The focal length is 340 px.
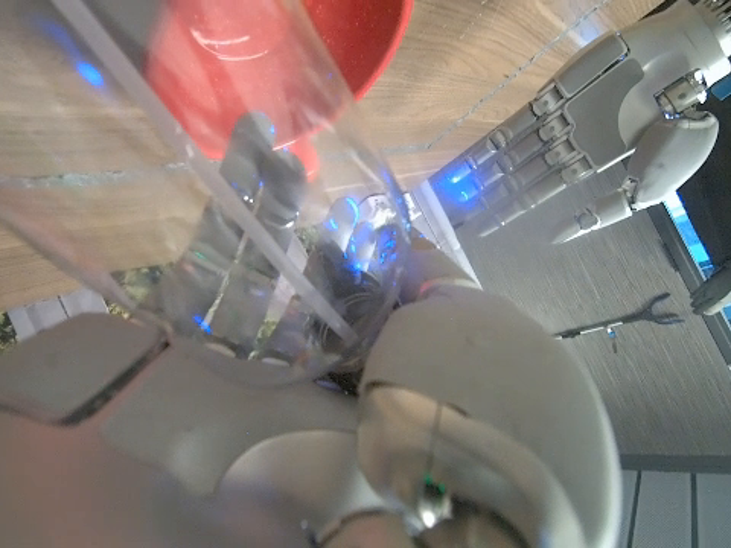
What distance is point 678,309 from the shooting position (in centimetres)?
163.5

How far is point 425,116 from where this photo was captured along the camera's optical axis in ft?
1.730

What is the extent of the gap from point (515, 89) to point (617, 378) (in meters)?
1.725

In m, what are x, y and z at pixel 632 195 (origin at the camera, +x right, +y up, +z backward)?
(0.237, 0.064, -0.338)

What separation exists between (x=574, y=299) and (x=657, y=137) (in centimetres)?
176.0

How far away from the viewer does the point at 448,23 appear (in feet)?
1.132

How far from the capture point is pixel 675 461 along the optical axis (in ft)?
5.714

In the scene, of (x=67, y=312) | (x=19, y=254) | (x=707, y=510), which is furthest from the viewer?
(x=707, y=510)

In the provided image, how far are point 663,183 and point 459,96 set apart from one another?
291mm

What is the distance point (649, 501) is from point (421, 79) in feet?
6.757

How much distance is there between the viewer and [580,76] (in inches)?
13.26

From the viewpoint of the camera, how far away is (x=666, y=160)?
0.318 m

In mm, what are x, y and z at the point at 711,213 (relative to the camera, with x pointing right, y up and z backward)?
(1320, 210, -1486)

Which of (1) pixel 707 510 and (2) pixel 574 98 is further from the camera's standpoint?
(1) pixel 707 510

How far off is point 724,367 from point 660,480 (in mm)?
552

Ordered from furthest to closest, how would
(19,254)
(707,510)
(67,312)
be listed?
(707,510)
(67,312)
(19,254)

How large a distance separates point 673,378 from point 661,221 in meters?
0.664

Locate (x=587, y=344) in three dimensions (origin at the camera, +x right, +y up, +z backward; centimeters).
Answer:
(111.4, -33.9, -187.1)

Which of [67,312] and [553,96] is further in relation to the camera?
[67,312]

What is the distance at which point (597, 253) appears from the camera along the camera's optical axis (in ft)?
5.795

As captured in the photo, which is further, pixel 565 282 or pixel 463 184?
pixel 565 282

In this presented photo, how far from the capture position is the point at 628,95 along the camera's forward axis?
1.072ft

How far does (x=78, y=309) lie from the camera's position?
422 millimetres
